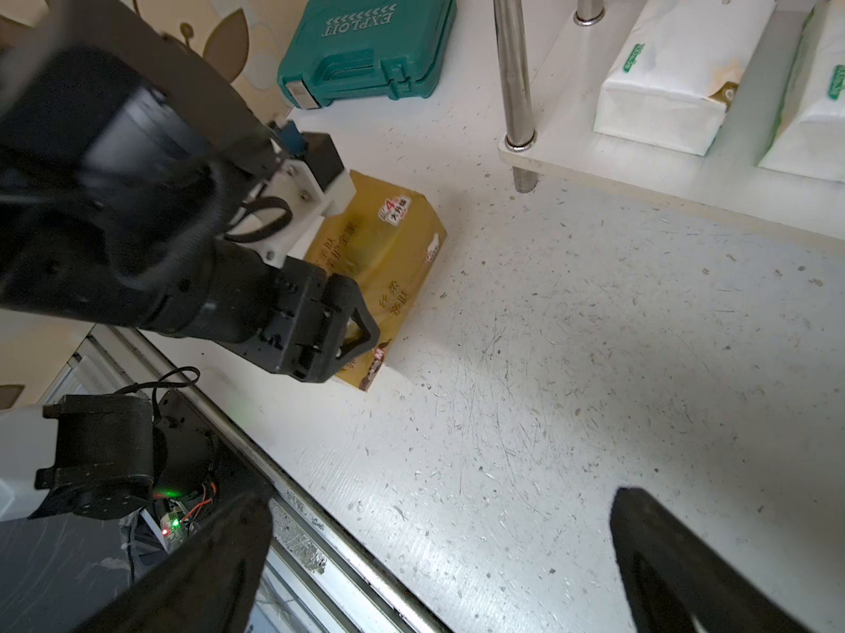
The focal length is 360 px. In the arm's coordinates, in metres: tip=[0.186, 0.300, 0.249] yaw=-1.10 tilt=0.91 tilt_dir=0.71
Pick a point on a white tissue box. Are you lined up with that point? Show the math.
White tissue box: pixel (675, 76)
Going straight down, the gripper lands at: (516, 491)
Offset right in the image ≈ 0.148 m
Offset up in the image ≈ 0.262 m
Image right, in the arm's axes = (cos(yaw), sin(yaw)) = (cos(-1.10), sin(-1.10)) = (0.454, -0.891)
Image up, in the arm's axes = (-sin(yaw), cos(yaw)) = (0.891, 0.454)
Move = offset right × image right + offset up × image up = 0.148 × (0.454, -0.891) + 0.262 × (0.891, 0.454) = (0.301, -0.013) m
Goal = tip + move = (0.186, 0.300) + (0.301, -0.013) = (0.487, 0.287) m
Distance to move = √(0.301² + (-0.013)²) = 0.301 m
Lined up (within 0.02 m)? 0.301 ≥ 0.02, so no
